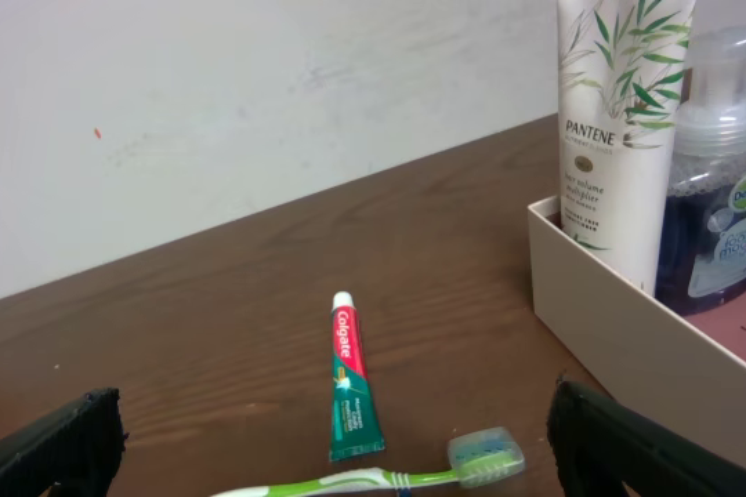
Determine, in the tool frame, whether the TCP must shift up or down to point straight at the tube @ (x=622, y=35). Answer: up
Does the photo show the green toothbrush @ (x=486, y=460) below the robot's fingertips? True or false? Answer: true
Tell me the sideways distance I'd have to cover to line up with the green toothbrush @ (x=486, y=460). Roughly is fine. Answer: 9 cm right
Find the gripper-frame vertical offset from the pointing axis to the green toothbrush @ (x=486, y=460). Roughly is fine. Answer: 13 cm down
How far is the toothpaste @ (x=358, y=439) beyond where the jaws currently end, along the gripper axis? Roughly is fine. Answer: about 12 cm
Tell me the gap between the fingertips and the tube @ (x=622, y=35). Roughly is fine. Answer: about 21 cm
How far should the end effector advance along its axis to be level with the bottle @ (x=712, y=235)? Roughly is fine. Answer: about 16 cm
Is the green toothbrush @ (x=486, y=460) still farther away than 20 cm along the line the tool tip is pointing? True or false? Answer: false
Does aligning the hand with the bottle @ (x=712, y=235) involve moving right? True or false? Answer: true
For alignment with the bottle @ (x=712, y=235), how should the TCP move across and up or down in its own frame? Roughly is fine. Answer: 22 cm right and 3 cm down
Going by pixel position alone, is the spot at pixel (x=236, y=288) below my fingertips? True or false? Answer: false
